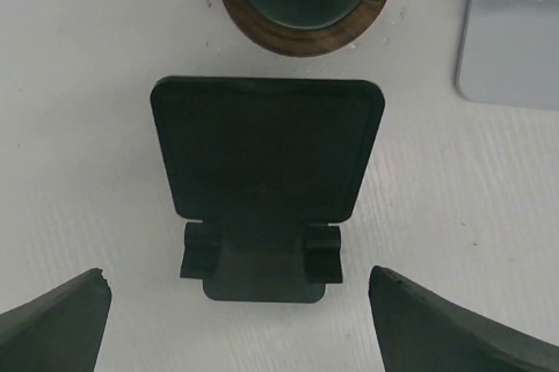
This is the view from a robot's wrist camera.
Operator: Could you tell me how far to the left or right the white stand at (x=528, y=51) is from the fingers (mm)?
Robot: right: 150mm
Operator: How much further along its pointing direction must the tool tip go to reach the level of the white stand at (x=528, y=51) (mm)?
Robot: approx. 137mm
